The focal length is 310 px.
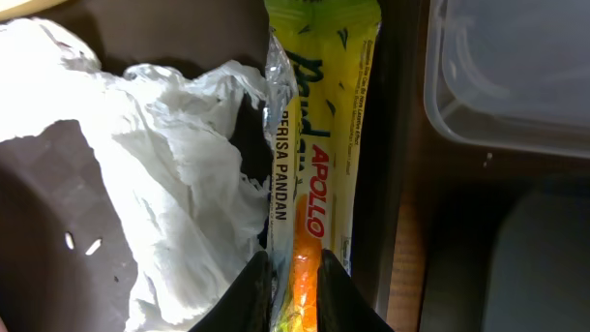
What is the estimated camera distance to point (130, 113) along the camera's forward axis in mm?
98

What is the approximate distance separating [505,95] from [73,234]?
169mm

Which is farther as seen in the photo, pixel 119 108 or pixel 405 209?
pixel 405 209

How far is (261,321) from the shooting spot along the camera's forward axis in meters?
0.075

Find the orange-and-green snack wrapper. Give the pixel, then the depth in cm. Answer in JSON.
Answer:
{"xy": [316, 135], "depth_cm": 9.9}

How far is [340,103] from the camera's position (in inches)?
3.89

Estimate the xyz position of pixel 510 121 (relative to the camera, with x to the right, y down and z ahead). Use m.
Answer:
(0.083, -0.017, 0.121)

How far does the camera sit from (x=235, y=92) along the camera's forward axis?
107 mm

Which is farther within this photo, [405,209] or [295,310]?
[405,209]

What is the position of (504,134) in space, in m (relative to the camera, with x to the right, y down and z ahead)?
(0.081, -0.012, 0.122)

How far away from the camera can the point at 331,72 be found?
9.9 cm

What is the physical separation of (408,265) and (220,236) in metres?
0.074

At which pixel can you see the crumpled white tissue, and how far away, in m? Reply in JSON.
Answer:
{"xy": [177, 184], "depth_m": 0.095}

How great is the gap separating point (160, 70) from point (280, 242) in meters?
0.068

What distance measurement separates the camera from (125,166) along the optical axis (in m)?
0.096

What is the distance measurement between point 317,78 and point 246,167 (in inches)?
1.62

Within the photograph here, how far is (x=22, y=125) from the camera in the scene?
103 mm

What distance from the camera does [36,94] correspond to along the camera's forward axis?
10.0 centimetres
